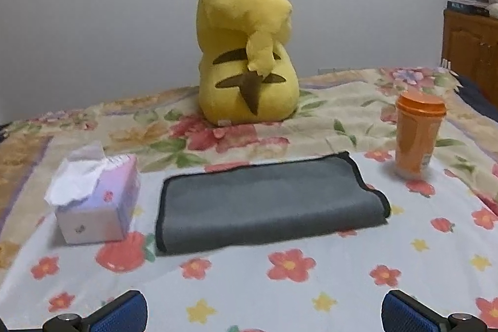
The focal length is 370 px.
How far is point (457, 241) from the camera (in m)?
0.43
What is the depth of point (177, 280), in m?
0.39
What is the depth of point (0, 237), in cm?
47.4
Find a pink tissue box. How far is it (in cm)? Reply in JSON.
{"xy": [101, 216], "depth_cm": 43.0}
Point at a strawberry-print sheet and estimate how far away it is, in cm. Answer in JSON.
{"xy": [283, 318], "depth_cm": 34.9}
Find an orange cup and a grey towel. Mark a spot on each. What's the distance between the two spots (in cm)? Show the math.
Orange cup: at (420, 112), depth ≈ 49.4 cm
Grey towel: at (283, 200), depth ≈ 49.6 cm
Gap in the image plane ≈ 24.2 cm
Depth gap = 49.6 - 49.4 = 0.2 cm
Distance = √(gap in the image plane² + depth gap²) = √(24.2² + 0.2²) = 24.2 cm
